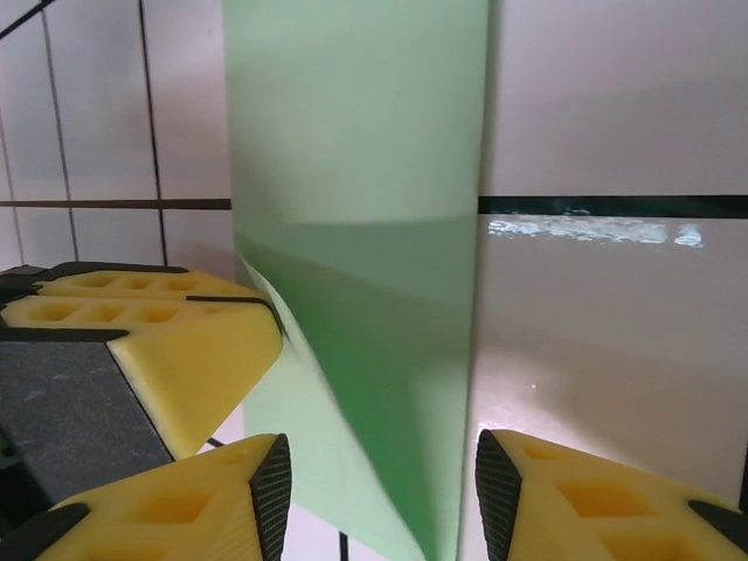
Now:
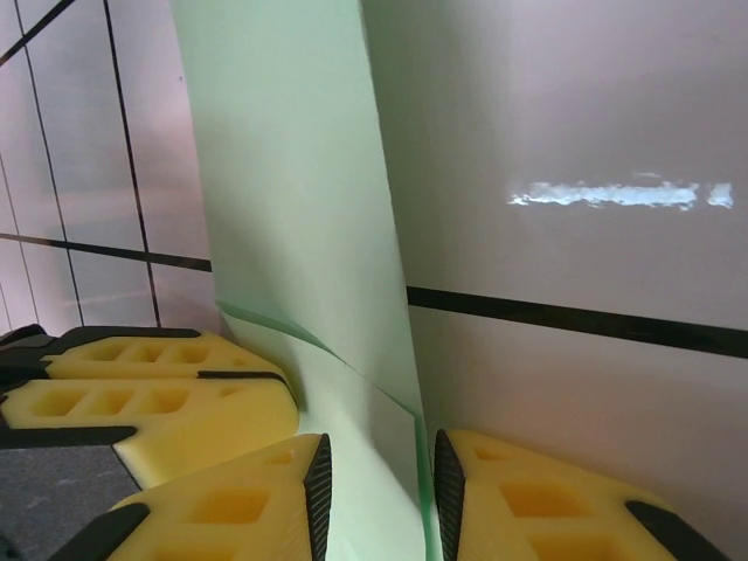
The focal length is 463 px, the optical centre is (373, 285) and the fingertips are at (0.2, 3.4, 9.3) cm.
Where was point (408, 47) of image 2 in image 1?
out of view
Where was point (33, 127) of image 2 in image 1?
[41, 90]
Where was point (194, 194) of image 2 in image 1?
[219, 138]
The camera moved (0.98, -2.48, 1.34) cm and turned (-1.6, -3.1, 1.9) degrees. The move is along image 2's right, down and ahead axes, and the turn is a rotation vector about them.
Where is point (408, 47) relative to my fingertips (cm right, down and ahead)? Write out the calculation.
In image 1: out of view, so can't triangulate
Depth by eye ≈ 8.6 cm
Right of the camera = (x - centre x) × depth / focal length = (408 - 373) × 8.6 / 463 = 0.7 cm
Down from the camera = (y - centre y) × depth / focal length = (47 - 285) × 8.6 / 463 = -4.4 cm
From the fingertips = (right, down, depth) - fingertips = (0.7, -4.4, 8.6) - (0.2, 3.4, 9.3) = (0.5, -7.8, -0.7) cm
Between the fingers? no
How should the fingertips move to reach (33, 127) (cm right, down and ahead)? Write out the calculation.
In image 1: (41, 90)
Lens distortion: small
With the camera's turn undone = (41, 90) rotated by (1.6, 3.1, -1.9) degrees = (68, 93)
Parallax in x = 68 - 33 = 35 px
Pixels from centre = 68 - 373 = -305 px
Depth = (focal length × move right - pixels from centre × move ahead) / parallax = (463 × 0.98 - (-305) × 1.34) / 35 = (453.74 - (-408.7)) / 35 = 862.44 / 35 = 24.6 cm
Right of the camera ≈ -18.3 cm
Down from the camera ≈ -8.5 cm
From the fingertips = (right, down, depth) - fingertips = (-18.3, -8.5, 24.6) - (0.2, 3.4, 9.3) = (-18.5, -11.9, 15.3) cm
Between the fingers? no
